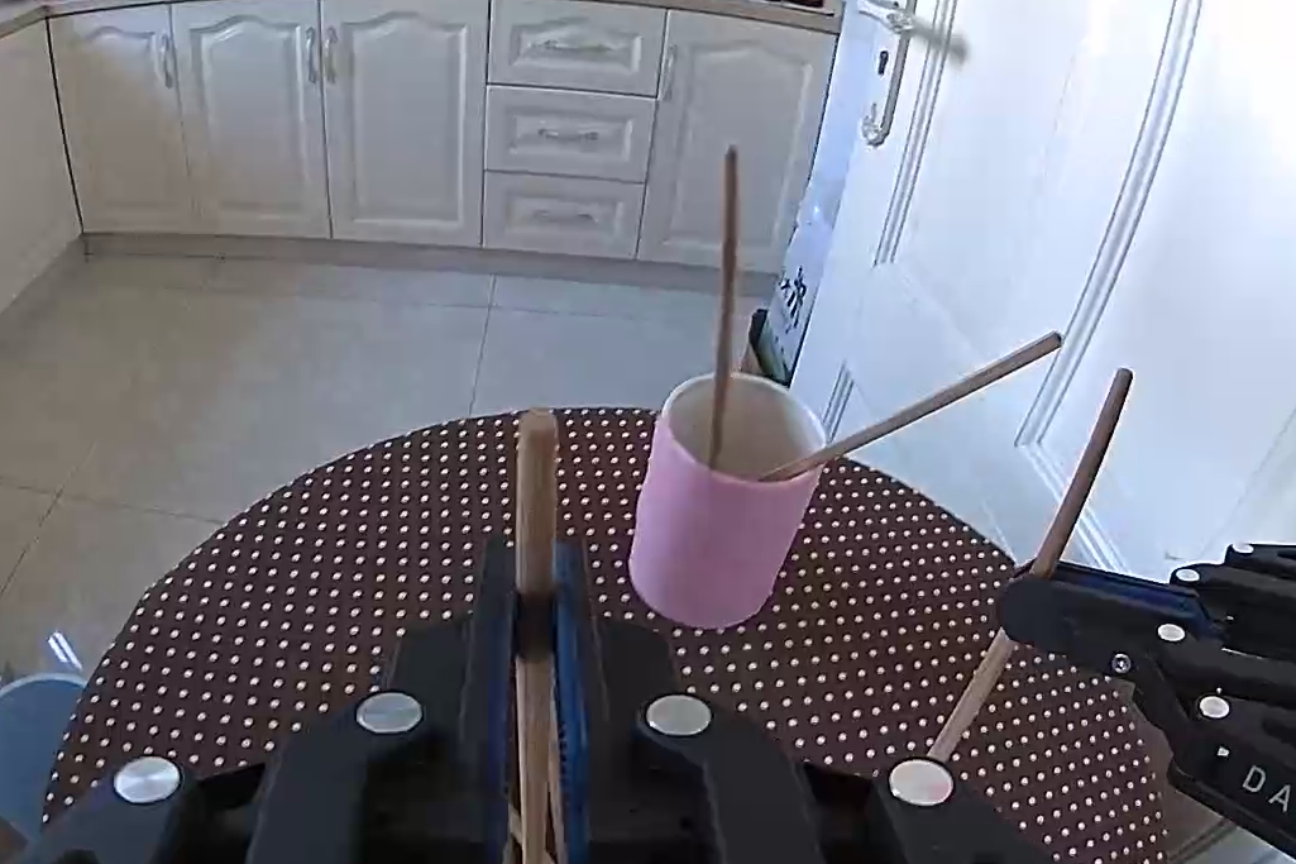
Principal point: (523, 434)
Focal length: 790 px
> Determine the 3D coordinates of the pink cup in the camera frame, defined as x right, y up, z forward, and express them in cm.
8.2, -7.7, 34.3
